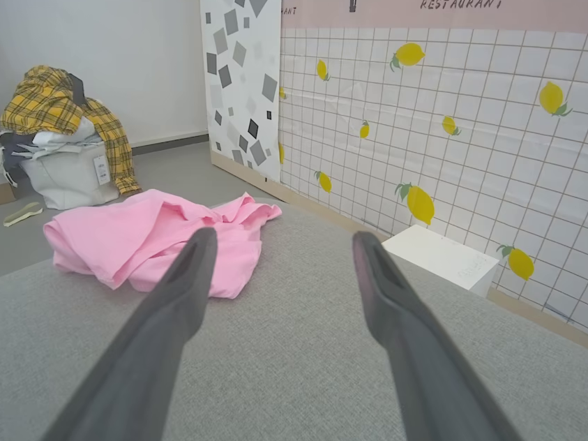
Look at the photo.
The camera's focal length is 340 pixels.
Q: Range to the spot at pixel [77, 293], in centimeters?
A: 34.6
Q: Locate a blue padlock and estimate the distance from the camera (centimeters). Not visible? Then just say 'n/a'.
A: n/a
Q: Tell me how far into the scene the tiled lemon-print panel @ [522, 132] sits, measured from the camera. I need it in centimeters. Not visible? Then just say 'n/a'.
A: 69.9
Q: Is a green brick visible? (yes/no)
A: No
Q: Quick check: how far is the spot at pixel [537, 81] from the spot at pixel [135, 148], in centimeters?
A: 177.9
